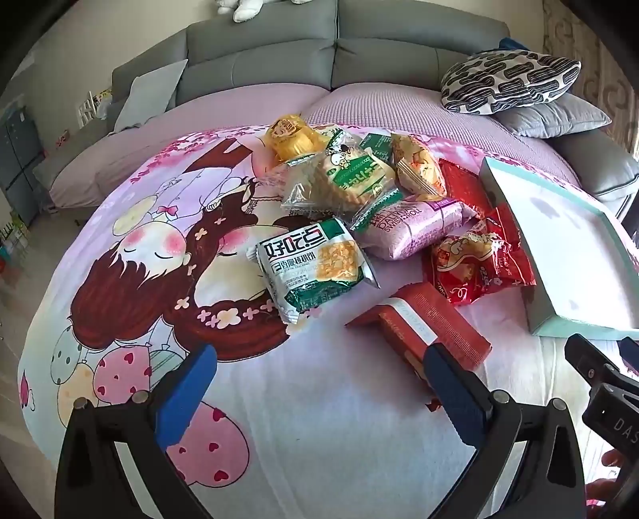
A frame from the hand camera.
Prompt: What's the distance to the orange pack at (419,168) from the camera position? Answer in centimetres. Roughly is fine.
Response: 20 centimetres.

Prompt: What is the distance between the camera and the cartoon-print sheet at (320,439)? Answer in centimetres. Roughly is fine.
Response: 11 centimetres.

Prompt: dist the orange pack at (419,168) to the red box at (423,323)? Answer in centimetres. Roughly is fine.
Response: 15 centimetres.

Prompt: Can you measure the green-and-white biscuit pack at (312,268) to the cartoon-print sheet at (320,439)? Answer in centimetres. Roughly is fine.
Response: 10 centimetres.

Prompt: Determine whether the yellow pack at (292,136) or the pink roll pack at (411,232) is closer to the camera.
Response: The pink roll pack.

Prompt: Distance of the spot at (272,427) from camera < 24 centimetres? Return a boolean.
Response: True

